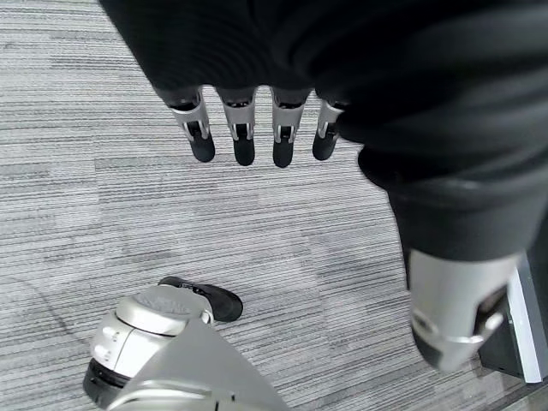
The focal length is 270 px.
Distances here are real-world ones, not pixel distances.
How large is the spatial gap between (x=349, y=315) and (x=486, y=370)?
502 mm

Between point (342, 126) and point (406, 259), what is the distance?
0.048m

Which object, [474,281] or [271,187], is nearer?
[474,281]

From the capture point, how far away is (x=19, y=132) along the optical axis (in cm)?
54.7

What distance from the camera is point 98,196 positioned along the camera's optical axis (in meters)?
0.572

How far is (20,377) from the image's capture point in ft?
1.610

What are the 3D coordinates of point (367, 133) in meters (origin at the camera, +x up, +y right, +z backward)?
(0.020, 0.020, -0.060)

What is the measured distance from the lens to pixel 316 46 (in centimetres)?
5.4

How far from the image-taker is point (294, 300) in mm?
664

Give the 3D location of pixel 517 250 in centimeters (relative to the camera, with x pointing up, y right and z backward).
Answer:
(-0.7, 5.9, -6.7)

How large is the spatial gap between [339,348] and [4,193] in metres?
0.805

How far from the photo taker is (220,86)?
0.086 meters

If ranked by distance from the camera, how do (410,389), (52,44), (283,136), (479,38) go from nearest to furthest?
(479,38)
(283,136)
(52,44)
(410,389)

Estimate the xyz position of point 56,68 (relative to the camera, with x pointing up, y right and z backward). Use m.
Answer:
(0.334, -0.488, -0.584)

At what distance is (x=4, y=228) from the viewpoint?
20.28 inches

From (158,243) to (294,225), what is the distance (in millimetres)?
323

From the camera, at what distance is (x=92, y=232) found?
0.558m

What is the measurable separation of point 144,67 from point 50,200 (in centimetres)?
63.1

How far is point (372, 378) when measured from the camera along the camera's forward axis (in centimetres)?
69.9

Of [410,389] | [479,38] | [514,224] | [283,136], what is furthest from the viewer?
[410,389]

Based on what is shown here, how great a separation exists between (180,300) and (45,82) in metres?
0.636

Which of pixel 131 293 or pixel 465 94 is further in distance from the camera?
pixel 131 293
